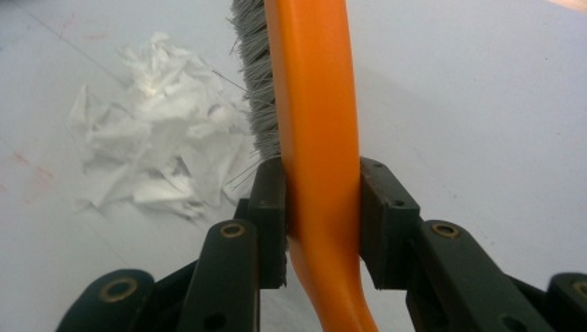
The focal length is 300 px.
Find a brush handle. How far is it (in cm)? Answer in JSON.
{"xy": [314, 139], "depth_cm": 8.5}
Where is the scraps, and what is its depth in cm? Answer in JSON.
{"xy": [157, 132], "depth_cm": 22.4}
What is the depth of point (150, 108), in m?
0.23
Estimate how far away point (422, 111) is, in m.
0.23
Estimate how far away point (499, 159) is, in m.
0.21
